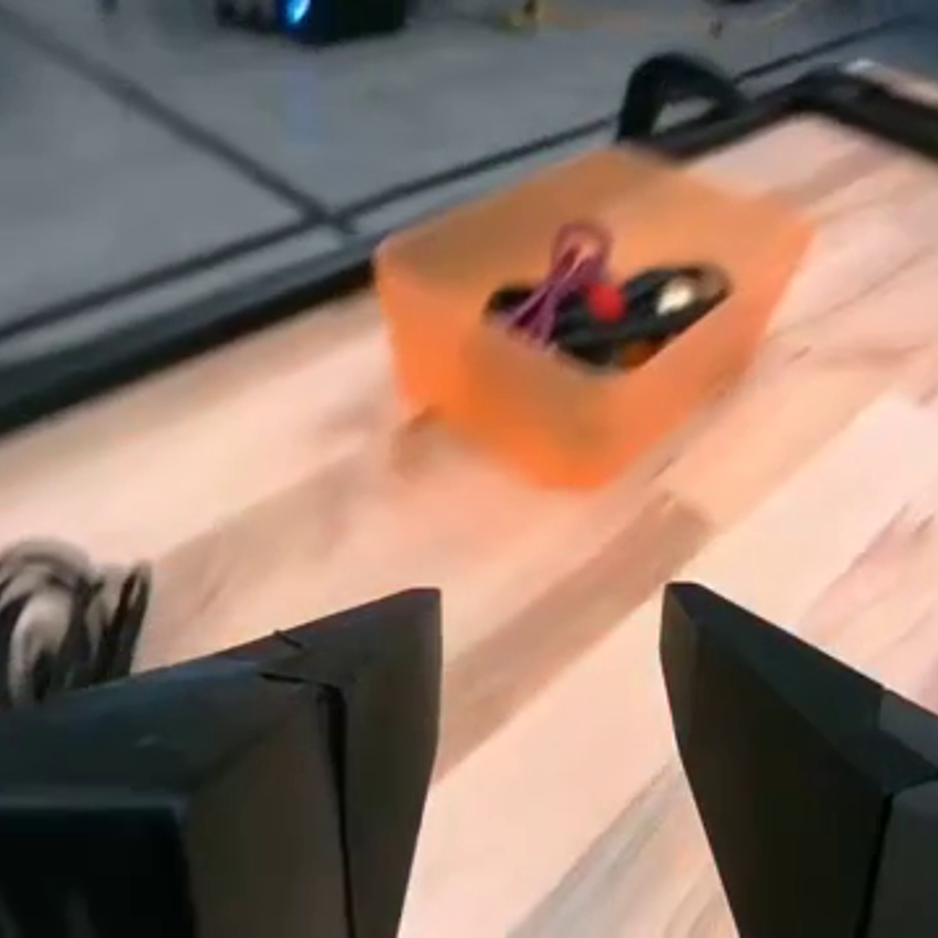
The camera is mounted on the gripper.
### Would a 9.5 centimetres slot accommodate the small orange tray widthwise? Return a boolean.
False

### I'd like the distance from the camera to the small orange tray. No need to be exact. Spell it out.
Thirty-three centimetres

